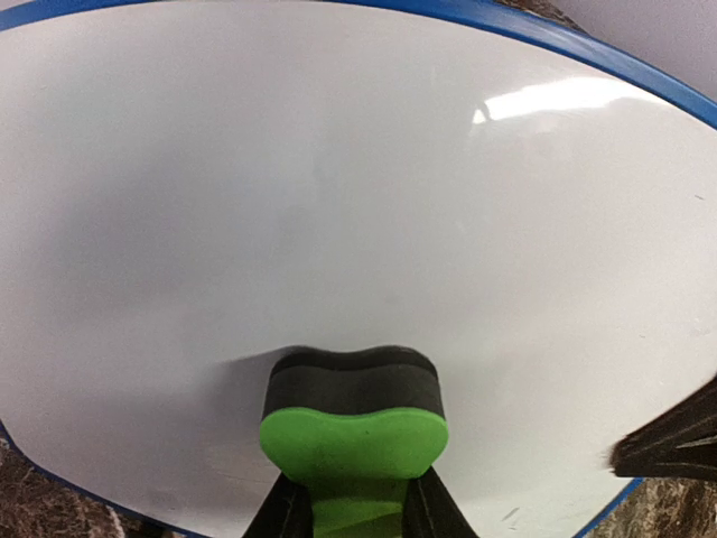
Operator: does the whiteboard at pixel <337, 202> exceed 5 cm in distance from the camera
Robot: yes
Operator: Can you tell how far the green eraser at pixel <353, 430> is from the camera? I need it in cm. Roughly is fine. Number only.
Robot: 7
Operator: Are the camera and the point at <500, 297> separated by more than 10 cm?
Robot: no
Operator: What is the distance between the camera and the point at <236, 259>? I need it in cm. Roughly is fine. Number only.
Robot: 8
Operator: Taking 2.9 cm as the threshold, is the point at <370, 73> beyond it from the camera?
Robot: yes
